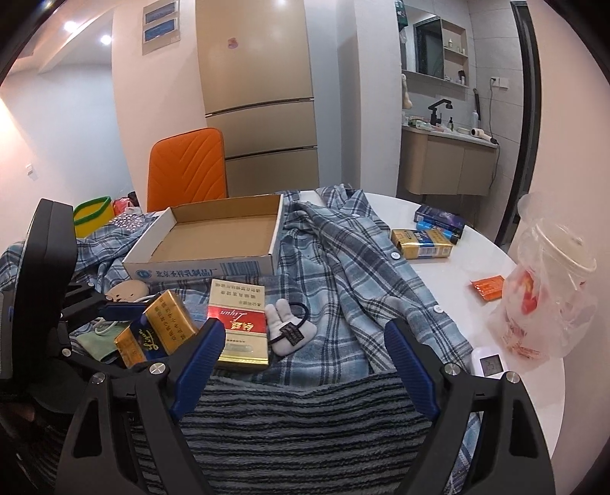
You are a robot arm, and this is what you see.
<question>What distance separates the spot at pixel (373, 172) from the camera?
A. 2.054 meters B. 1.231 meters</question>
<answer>B</answer>
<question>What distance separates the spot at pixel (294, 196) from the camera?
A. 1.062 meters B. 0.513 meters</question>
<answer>B</answer>
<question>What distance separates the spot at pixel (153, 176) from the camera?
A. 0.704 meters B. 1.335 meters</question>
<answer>A</answer>
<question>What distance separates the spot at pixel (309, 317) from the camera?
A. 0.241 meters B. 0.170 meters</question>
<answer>A</answer>
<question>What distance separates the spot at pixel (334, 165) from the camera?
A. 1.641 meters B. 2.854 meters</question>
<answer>A</answer>
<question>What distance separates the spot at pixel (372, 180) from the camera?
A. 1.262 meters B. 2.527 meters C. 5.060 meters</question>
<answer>A</answer>
